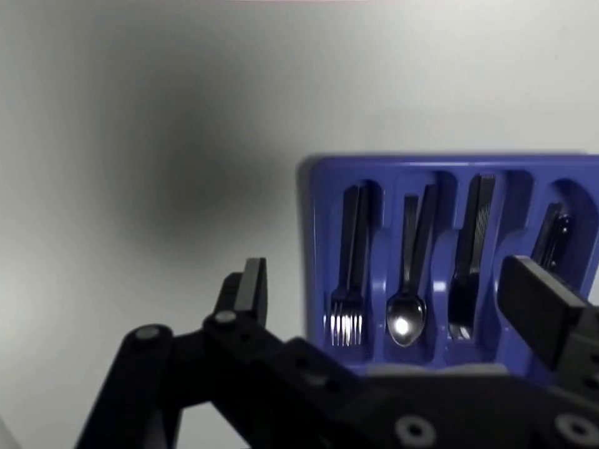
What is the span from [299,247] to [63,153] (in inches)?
10.77

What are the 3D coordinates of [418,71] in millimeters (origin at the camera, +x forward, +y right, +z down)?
(398, 111, -143)

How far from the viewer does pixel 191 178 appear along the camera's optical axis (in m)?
0.458

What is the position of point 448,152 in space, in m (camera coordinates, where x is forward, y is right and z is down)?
(0.428, 0.150, -0.072)

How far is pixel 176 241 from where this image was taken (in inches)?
19.40

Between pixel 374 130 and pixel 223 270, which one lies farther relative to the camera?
pixel 223 270

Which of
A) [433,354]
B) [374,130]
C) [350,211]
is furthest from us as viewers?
[433,354]

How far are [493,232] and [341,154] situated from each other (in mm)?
184

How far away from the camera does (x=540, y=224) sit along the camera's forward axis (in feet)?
1.494

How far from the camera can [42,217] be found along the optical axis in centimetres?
49.2

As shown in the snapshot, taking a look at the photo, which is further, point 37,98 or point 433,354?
point 433,354

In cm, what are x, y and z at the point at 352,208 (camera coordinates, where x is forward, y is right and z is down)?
(45.6, 5.7, -1.7)

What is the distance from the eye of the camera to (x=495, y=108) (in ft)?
1.336

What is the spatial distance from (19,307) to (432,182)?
53.4 cm

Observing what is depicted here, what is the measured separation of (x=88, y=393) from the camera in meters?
0.613

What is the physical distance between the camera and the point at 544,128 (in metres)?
0.411

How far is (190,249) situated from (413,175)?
0.861ft

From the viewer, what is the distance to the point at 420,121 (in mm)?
416

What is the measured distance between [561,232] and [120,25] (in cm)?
48.7

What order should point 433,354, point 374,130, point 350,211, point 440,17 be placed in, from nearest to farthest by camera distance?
point 440,17
point 374,130
point 350,211
point 433,354

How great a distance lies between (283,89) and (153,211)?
0.200m

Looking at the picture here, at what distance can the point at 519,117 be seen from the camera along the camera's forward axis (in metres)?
0.409

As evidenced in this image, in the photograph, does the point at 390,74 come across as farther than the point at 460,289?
No
